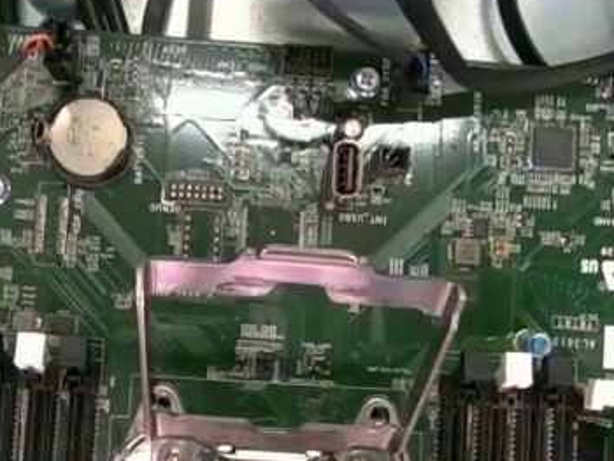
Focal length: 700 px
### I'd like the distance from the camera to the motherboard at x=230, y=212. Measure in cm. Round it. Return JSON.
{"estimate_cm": 18}

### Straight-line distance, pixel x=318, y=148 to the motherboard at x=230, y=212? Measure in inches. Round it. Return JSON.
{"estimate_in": 1}

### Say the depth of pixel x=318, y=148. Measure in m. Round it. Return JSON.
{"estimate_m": 0.19}

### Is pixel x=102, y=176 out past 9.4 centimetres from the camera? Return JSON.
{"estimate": true}

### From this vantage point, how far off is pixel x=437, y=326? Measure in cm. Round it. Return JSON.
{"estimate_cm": 18}

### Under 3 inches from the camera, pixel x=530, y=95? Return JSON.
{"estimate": false}

